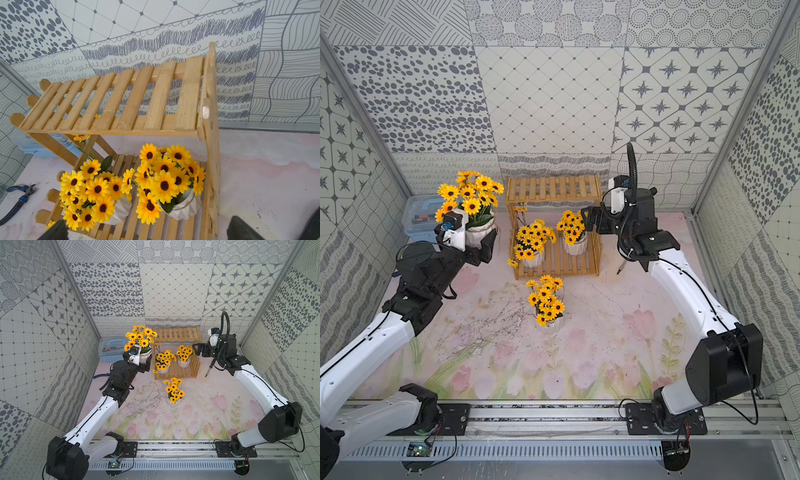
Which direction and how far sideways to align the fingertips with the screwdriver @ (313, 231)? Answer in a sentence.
That's 272 millimeters to the right.
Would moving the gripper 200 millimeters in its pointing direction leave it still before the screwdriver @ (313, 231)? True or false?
false
